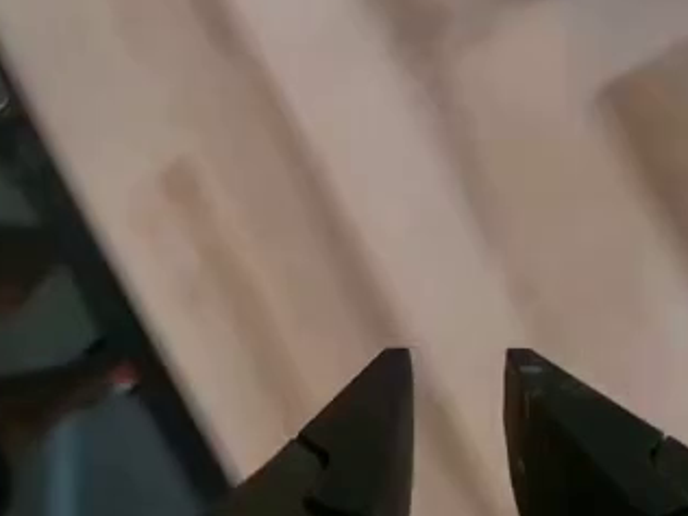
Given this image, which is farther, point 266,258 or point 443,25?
point 266,258

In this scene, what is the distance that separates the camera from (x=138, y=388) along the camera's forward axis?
0.30m

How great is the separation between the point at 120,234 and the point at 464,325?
0.14 metres

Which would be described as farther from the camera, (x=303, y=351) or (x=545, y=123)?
(x=303, y=351)

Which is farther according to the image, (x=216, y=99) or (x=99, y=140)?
(x=99, y=140)

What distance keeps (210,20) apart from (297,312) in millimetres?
107

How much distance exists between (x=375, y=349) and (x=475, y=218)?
60 millimetres

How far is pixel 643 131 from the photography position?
0.20m

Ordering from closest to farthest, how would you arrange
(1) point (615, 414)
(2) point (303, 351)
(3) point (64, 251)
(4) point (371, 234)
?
1. (1) point (615, 414)
2. (4) point (371, 234)
3. (2) point (303, 351)
4. (3) point (64, 251)

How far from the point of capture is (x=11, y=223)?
309 millimetres

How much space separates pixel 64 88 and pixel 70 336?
0.10m

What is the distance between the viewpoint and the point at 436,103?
225mm

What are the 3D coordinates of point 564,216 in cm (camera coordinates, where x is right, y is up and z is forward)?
(6.9, 1.3, 21.7)

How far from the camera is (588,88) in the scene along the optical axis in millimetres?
206

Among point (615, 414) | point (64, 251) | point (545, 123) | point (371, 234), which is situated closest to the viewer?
point (615, 414)

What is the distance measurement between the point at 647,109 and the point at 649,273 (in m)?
0.05

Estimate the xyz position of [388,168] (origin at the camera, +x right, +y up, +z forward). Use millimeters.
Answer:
(15, 30, 236)

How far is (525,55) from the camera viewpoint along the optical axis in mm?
211

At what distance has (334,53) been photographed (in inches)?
9.22

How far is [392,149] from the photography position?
23.4 centimetres

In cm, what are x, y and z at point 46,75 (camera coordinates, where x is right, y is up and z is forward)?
(-11.3, 7.0, 28.0)

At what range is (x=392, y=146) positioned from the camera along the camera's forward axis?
234 mm

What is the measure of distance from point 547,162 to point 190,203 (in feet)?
0.43
